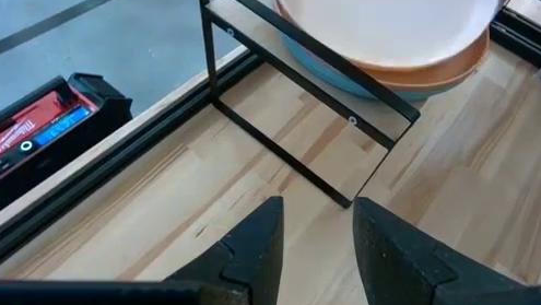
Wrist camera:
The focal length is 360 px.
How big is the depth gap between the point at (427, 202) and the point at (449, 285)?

33.9 cm.

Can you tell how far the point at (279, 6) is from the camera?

27.1 cm.

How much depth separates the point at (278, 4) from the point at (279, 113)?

17.1 cm.

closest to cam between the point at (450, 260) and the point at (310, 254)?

The point at (450, 260).

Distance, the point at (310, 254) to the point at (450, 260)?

30.1 cm.

